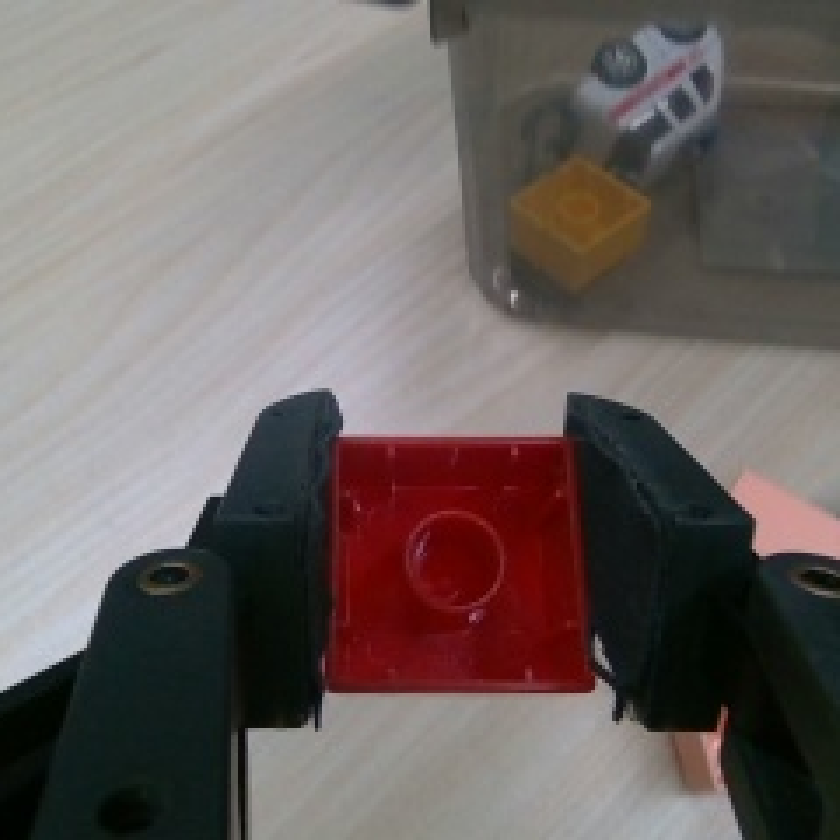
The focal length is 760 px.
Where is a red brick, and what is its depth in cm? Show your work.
Location: (453, 565)
Edge pixels: (460, 439), (460, 691)
Size in pixels = 691 − 439 = 252 px
Real size ≈ 3.1 cm
Depth = focal length × real size / size in pixels = 760 × 3.1 / 252 = 9.3 cm
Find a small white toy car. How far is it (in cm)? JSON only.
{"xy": [656, 82], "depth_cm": 24.4}
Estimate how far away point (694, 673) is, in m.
0.078
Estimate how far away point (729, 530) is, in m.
0.074
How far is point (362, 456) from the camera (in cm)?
10.0
